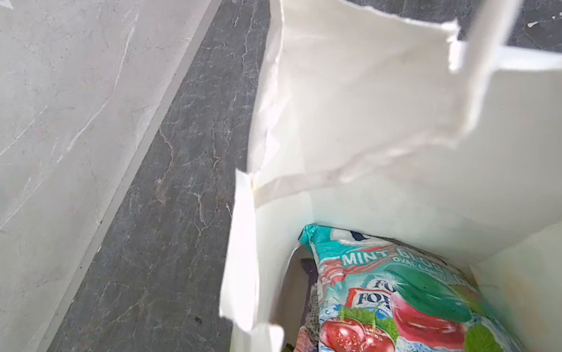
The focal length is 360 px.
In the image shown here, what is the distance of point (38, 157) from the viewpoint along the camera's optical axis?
37.7cm

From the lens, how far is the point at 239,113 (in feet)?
1.442

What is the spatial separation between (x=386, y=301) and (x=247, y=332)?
141mm

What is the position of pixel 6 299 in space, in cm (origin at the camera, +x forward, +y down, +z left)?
(37.4, 13.0, 31.1)

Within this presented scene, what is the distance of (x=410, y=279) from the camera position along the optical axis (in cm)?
21.2

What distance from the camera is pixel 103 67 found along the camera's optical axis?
0.425 meters

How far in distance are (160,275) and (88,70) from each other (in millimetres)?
238

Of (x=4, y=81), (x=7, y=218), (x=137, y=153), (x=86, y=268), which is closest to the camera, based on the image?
(x=4, y=81)

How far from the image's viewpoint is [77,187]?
423mm

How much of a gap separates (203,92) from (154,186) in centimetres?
13.2

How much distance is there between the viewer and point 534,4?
37.6 centimetres

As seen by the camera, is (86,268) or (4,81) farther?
(86,268)

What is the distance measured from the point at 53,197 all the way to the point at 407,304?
0.393m

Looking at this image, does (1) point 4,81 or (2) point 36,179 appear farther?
(2) point 36,179

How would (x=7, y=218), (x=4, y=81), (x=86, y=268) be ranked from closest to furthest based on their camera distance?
1. (x=4, y=81)
2. (x=7, y=218)
3. (x=86, y=268)

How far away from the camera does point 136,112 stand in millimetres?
480

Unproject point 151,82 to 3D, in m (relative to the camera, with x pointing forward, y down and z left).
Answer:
(0.491, -0.121, 0.183)

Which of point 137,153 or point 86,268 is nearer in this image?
point 86,268

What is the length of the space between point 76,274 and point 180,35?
0.336 metres

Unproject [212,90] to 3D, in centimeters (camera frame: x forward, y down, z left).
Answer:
(46.8, -10.3, 9.2)

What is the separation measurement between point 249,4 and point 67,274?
0.412 meters

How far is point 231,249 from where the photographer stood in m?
0.090

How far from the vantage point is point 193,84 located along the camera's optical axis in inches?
19.02
